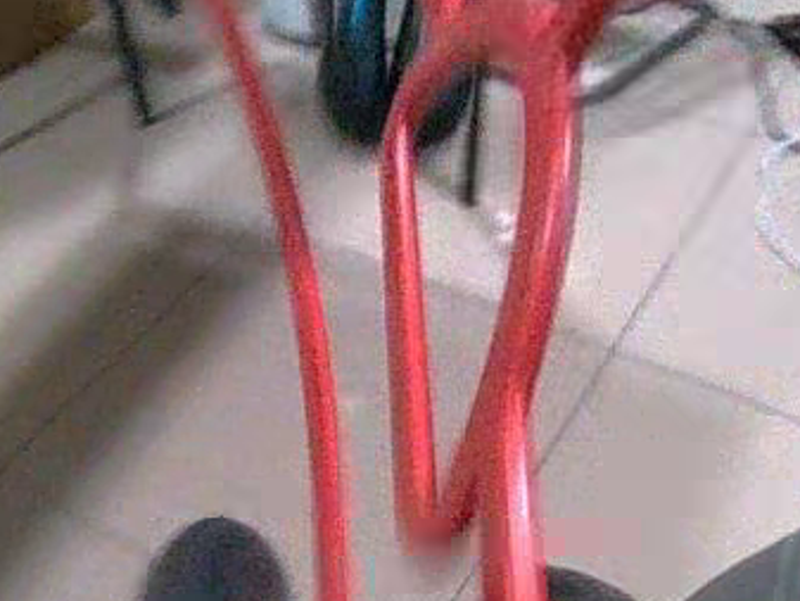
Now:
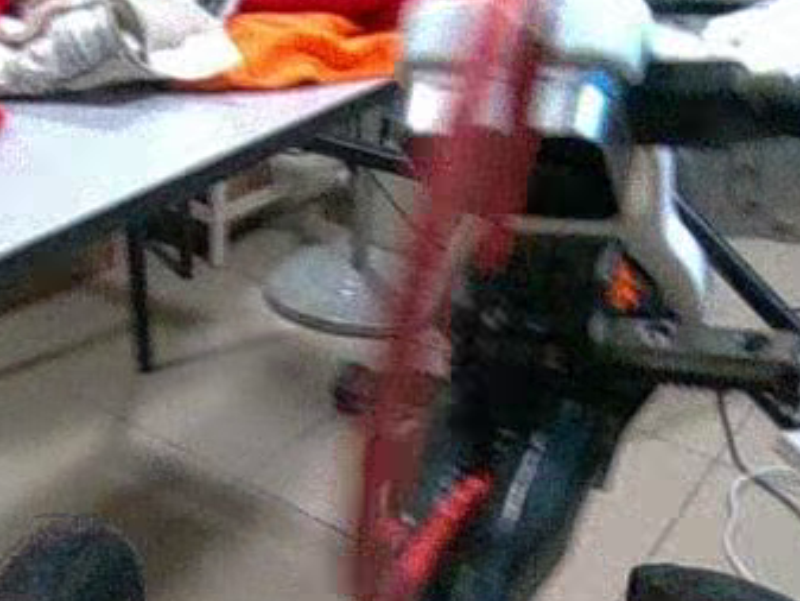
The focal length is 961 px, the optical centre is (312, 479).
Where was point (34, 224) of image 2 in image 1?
out of view
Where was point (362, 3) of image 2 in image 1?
out of view
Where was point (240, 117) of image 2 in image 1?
out of view
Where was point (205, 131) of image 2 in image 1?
out of view
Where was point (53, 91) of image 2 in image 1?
out of view
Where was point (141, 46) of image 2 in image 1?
out of view
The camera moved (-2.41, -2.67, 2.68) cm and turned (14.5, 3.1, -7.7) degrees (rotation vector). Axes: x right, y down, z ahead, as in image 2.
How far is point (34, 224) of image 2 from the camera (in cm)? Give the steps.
In image 1: out of view, so can't triangulate
Depth ~ 43.6 cm
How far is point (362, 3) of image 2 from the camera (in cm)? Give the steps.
In image 1: out of view, so can't triangulate
Depth ~ 75.0 cm
